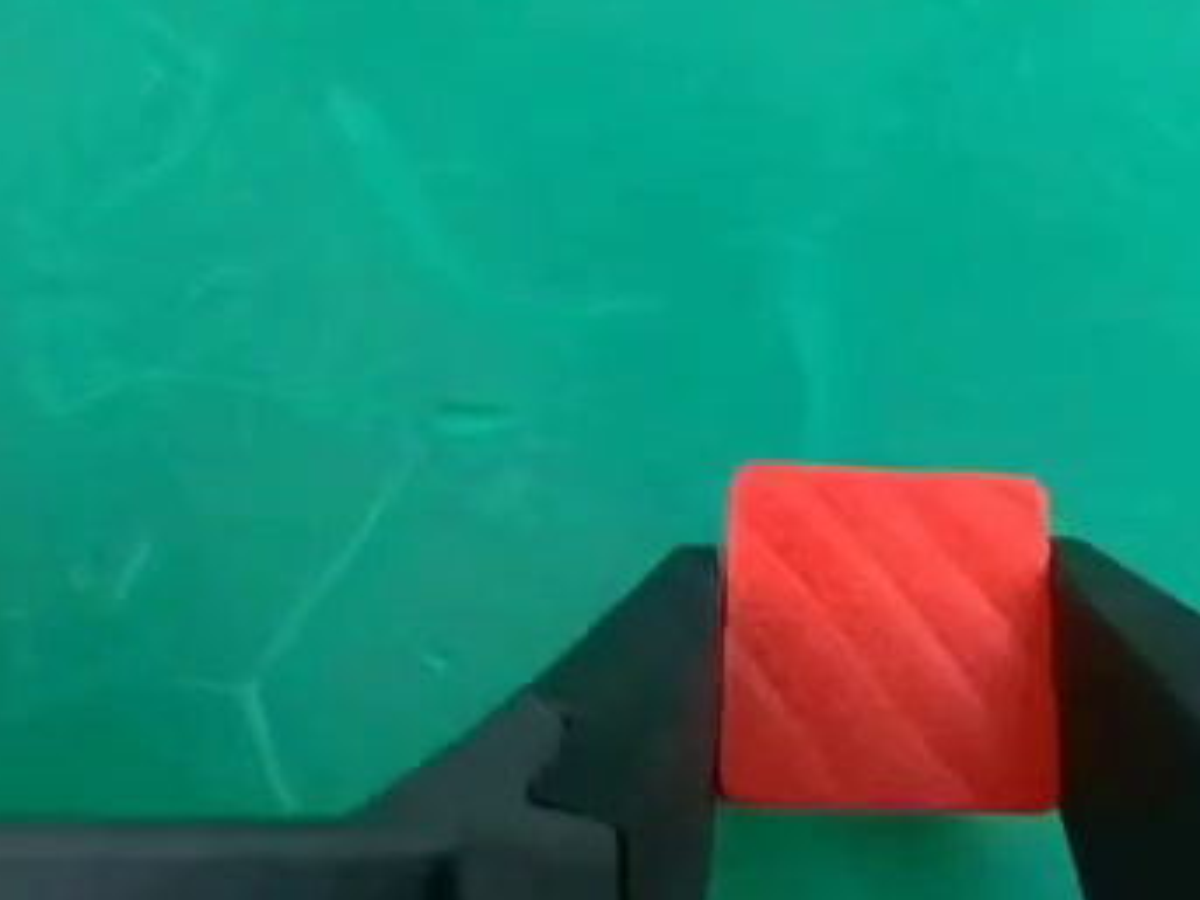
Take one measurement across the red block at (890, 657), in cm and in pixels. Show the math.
Actual span ≈ 2.8 cm
Endpoints: (890, 474), (890, 810)
Span in pixels = 810 − 474 = 336 px
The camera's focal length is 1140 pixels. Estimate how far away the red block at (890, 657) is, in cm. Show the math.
Distance = focal length × actual span ÷ span in pixels = 1140 × 2.8 ÷ 336 = 9.5 cm
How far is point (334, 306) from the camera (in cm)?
12.8
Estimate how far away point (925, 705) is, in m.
0.096
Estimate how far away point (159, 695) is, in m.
0.112
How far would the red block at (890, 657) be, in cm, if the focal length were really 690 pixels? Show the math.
Distance = focal length × actual span ÷ span in pixels = 690 × 2.8 ÷ 336 = 5.7 cm
